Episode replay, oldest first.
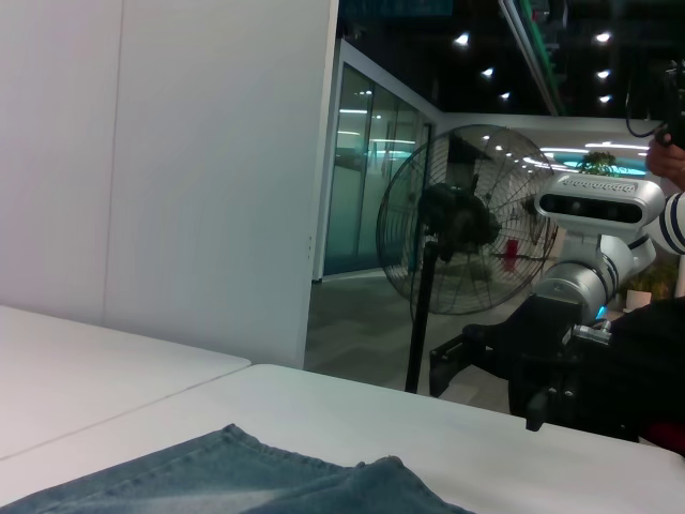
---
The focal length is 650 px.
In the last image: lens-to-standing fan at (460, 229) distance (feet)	5.9
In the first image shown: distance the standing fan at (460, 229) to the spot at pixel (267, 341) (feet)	3.0
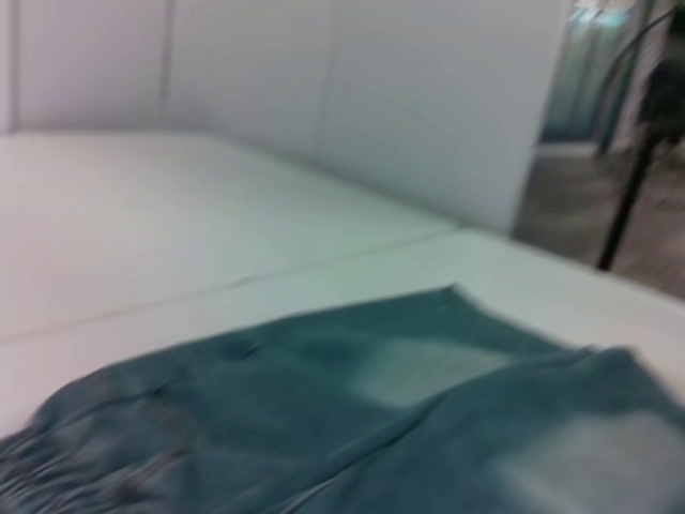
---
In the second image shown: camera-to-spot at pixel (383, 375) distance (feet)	1.7
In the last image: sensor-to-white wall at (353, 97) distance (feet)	3.7
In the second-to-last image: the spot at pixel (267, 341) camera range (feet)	3.5
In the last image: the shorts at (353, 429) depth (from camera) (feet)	1.4
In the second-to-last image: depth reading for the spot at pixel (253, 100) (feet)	3.4
